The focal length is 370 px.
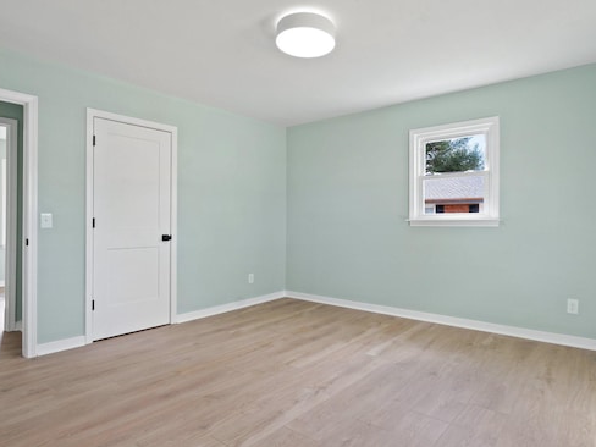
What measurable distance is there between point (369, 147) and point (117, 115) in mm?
2830

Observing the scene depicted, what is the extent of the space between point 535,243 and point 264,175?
3.38 m

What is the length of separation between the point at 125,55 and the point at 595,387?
432 cm

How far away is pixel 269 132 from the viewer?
5288 millimetres

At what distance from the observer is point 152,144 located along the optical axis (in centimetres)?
396

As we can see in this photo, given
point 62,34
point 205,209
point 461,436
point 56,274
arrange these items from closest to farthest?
point 461,436, point 62,34, point 56,274, point 205,209

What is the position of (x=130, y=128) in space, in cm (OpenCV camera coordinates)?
(-168, -95, 378)

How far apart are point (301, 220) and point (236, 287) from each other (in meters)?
1.33

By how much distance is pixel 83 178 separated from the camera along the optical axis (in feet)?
11.4

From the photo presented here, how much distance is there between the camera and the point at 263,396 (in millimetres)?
2421

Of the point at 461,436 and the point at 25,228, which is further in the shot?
the point at 25,228

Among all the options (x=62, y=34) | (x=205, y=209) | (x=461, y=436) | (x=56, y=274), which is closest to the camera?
(x=461, y=436)

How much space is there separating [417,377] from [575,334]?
171cm

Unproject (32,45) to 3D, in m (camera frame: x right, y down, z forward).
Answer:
(-2.07, -1.39, 2.96)

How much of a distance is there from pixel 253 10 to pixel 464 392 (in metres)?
2.88

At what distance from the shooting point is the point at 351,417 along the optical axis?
7.04 feet

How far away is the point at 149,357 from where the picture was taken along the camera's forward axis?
10.3ft

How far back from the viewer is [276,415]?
7.12 feet

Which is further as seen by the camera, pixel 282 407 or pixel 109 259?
pixel 109 259

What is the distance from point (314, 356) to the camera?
10.3 ft

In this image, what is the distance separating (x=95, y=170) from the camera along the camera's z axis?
3541 mm

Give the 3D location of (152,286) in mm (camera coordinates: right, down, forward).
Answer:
(-1542, 667, 3990)

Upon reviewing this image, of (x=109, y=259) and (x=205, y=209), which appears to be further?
(x=205, y=209)
